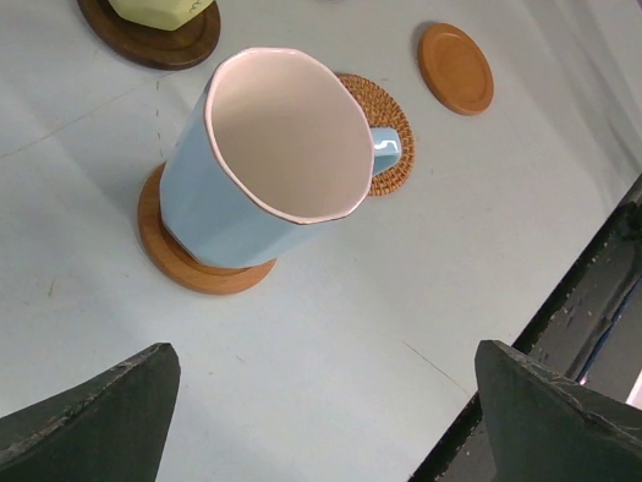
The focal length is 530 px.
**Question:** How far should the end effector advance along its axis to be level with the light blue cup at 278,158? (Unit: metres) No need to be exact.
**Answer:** 0.14

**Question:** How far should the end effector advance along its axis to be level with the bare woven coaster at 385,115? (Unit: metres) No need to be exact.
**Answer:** 0.30

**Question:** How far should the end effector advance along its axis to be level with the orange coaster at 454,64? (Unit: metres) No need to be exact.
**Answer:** 0.39

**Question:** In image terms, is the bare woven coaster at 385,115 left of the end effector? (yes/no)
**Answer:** no

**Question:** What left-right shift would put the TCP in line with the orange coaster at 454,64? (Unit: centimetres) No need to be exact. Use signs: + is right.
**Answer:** 12

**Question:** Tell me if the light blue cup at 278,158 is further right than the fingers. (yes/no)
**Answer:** no

